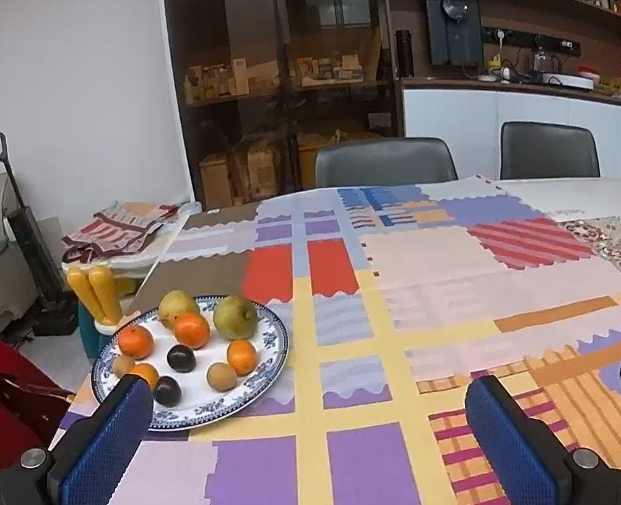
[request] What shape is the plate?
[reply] Round or slightly oval
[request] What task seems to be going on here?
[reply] The gripper seems to be getting ready to pick up or place something on the table, perhaps a piece of fruit, though nothing is being held yet.
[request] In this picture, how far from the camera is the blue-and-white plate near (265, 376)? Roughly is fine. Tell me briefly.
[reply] Maybe 13 in.
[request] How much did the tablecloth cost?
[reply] I can't tell the tablecloth's price from the photo.
